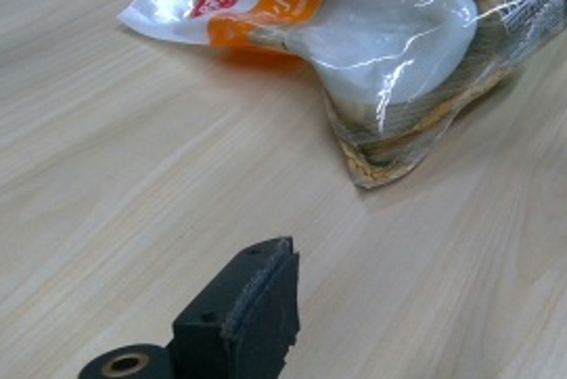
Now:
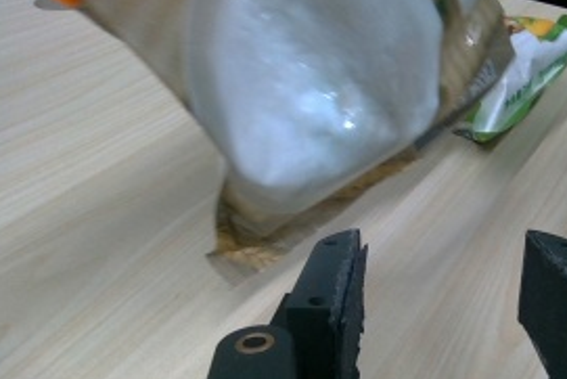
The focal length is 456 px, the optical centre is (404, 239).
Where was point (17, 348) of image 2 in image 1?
[12, 293]
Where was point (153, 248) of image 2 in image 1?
[148, 187]
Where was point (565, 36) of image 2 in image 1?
out of view
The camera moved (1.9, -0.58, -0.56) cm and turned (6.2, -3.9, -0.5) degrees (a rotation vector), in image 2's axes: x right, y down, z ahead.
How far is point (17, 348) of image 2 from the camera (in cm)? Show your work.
Match in image 1: (12, 293)
Lens distortion: small
With the camera's turn undone = (12, 293) rotated by (-6.2, 3.9, 0.5) degrees = (56, 336)
Disparity in x = 56 - 17 = 39 px
Pixels from centre = 56 - 404 = -348 px
Depth = (focal length * move right - pixels from centre * move ahead) / disparity = (456 * 1.9 - (-348) * (-0.56)) / 39 = (866.4 - 194.88) / 39 = 671.52 / 39 = 17.2 cm
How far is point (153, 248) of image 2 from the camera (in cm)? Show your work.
Match in image 1: (148, 187)
Lens distortion: small
With the camera's turn undone = (148, 187) rotated by (-6.2, 3.9, 0.5) degrees = (189, 236)
Disparity in x = 189 - 153 = 36 px
Pixels from centre = 189 - 404 = -215 px
Depth = (focal length * move right - pixels from centre * move ahead) / disparity = (456 * 1.9 - (-215) * (-0.56)) / 36 = (866.4 - 120.4) / 36 = 746 / 36 = 20.7 cm
